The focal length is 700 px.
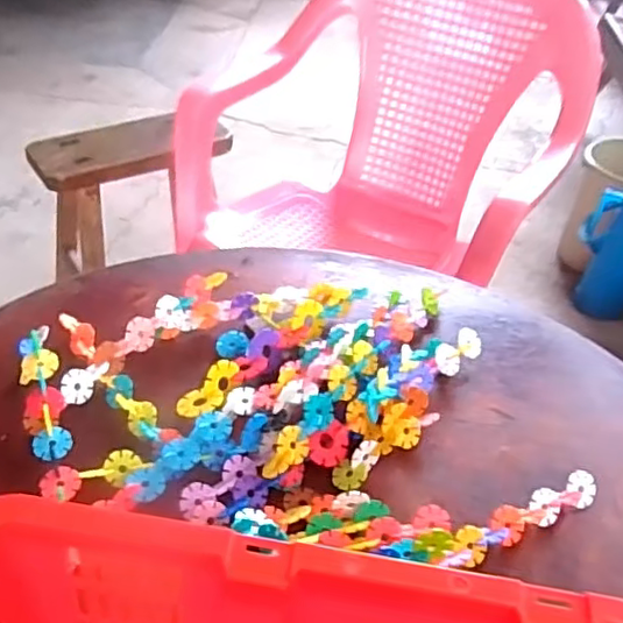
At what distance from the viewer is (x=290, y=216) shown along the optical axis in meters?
1.193

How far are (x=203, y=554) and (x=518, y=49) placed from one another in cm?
101.5

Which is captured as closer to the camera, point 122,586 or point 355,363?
point 122,586

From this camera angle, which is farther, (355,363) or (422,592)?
(355,363)

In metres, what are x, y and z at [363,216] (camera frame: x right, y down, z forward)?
(0.083, -0.150, 1.268)

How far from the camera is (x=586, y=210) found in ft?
5.558

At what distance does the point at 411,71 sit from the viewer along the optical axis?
1.225 m

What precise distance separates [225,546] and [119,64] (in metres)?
2.386

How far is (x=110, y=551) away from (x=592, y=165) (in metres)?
1.552

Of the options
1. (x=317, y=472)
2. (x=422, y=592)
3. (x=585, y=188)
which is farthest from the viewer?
(x=585, y=188)

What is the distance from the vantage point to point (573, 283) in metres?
1.676

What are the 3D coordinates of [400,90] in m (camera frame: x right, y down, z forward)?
(0.135, -0.341, 1.238)

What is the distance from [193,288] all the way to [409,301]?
22.0 cm

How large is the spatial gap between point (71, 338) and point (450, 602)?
0.465 m

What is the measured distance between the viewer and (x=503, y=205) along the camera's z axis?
91.2 cm

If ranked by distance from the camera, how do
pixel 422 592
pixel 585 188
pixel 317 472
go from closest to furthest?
pixel 422 592, pixel 317 472, pixel 585 188

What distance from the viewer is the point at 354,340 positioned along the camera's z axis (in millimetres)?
659

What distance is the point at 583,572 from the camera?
0.540 meters

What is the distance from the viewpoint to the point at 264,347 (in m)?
0.676

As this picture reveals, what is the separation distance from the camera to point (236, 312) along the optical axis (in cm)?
72.0

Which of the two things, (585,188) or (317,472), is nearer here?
(317,472)

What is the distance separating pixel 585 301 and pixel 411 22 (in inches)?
29.56

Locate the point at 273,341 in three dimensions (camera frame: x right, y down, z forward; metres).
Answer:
(-0.040, 0.034, 0.679)
